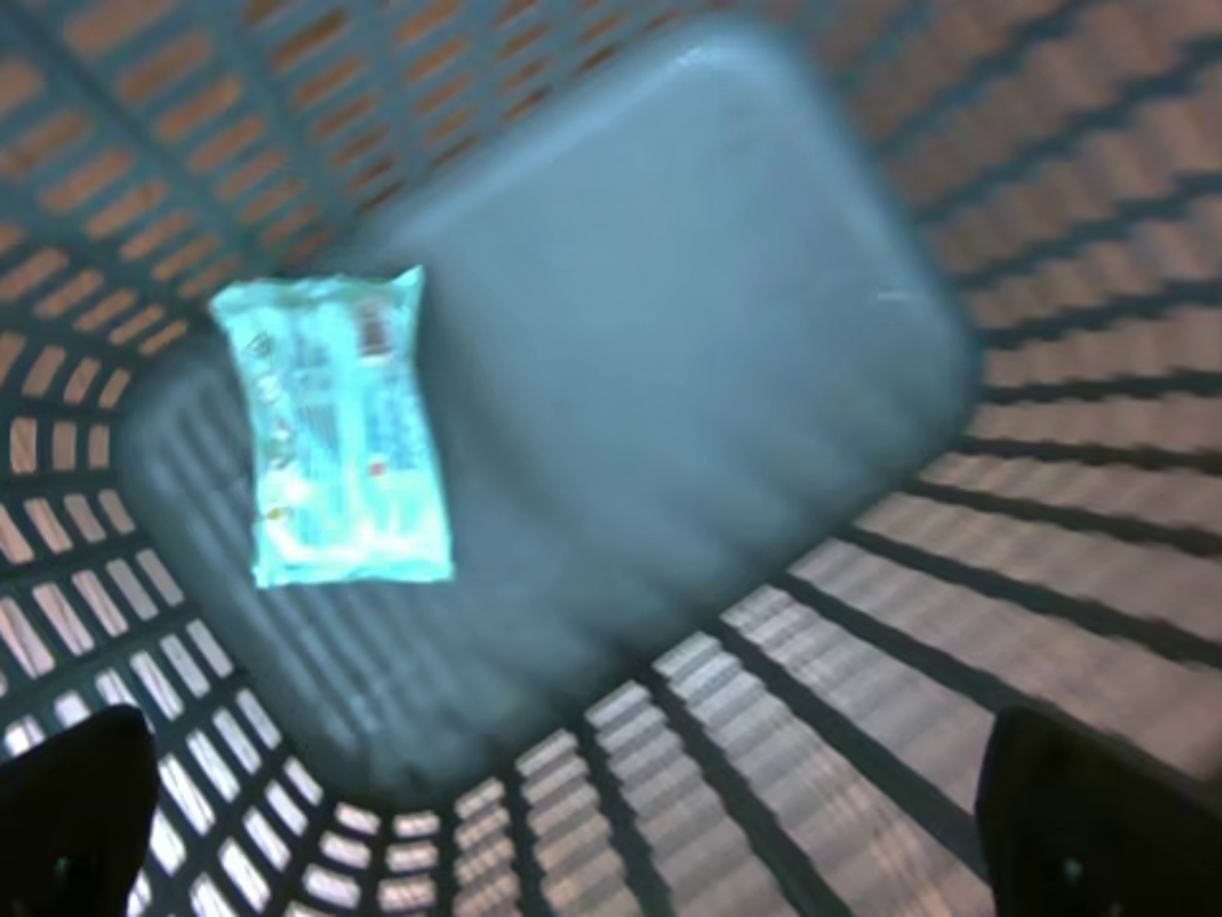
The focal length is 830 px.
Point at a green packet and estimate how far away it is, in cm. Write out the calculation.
Pixel: (352, 523)
Edges: (315, 280), (347, 579)
Size in pixels = √((347 − 315)² + (579 − 280)²) = 301 px
Actual size ≈ 12.6 cm
Distance = focal length × actual size ÷ size in pixels = 830 × 12.6 ÷ 301 = 34.7 cm
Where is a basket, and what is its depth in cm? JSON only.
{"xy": [1080, 380], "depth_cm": 31.2}
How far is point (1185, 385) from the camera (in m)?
0.26
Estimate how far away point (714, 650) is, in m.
0.35
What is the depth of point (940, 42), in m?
0.29
